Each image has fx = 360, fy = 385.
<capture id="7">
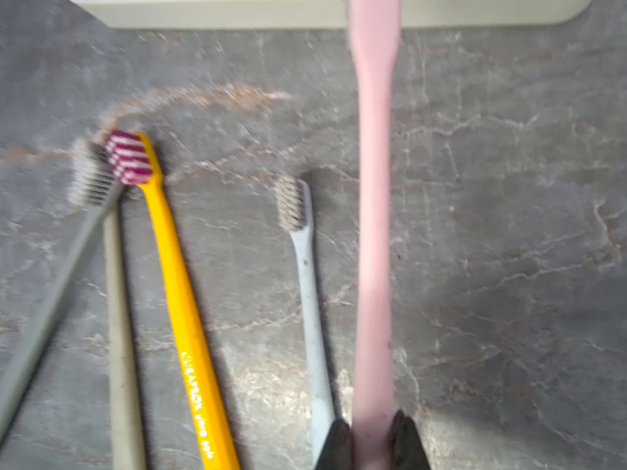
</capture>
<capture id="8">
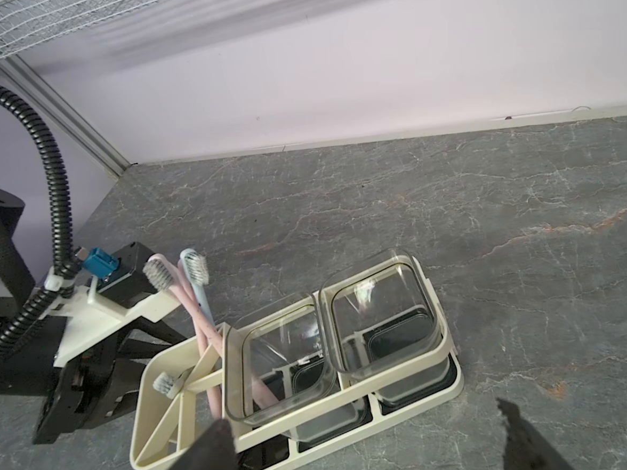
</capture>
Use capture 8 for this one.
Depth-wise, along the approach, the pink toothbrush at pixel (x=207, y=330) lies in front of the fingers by 14.6 cm.
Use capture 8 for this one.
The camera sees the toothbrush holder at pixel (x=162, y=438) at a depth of 25.9 cm.
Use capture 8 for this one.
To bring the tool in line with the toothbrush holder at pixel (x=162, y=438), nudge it left.
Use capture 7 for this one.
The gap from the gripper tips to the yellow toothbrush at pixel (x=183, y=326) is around 10.1 cm.
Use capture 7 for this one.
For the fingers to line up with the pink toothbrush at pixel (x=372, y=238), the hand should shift 0.1 cm to the right.
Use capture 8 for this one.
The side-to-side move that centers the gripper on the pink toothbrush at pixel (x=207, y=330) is 12.0 cm to the left.
